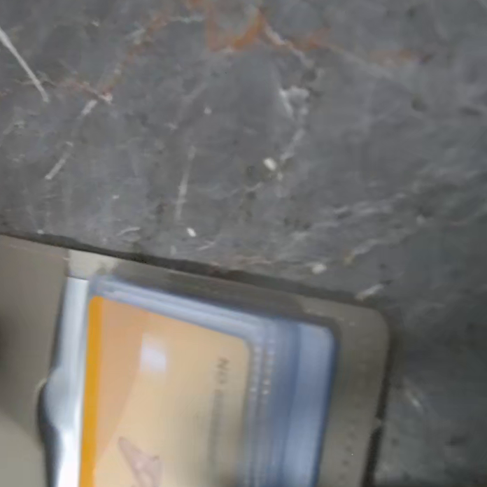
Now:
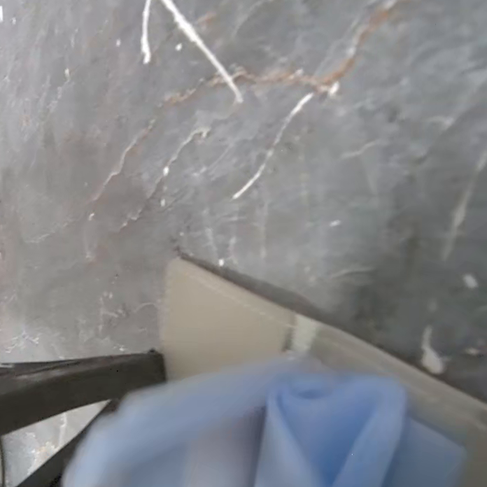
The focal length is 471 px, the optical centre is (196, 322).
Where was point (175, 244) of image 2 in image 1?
[3, 219]
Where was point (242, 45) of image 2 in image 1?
[45, 56]
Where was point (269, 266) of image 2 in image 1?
[74, 232]
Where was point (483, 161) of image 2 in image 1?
[192, 153]
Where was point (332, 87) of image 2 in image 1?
[107, 97]
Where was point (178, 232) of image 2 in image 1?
[4, 209]
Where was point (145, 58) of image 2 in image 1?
out of view
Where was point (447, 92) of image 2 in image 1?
[172, 107]
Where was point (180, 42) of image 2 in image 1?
out of view
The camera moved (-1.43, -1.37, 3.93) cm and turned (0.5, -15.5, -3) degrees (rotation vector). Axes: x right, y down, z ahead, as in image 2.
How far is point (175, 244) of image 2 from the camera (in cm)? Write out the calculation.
Match in image 1: (3, 219)
Lens distortion: small, but non-square pixels can throw off triangulation
Estimated depth ≈ 15.5 cm
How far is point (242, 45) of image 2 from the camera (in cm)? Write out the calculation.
Match in image 1: (45, 56)
Lens distortion: small, but non-square pixels can throw off triangulation
Estimated depth ≈ 12.4 cm
